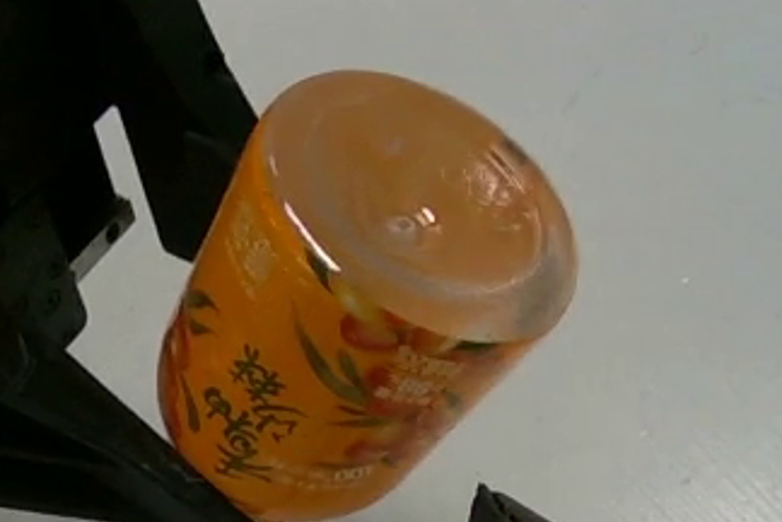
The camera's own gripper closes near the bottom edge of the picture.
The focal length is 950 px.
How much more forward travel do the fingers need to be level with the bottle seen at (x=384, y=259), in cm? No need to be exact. 3 cm
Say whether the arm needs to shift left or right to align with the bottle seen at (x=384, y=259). Right
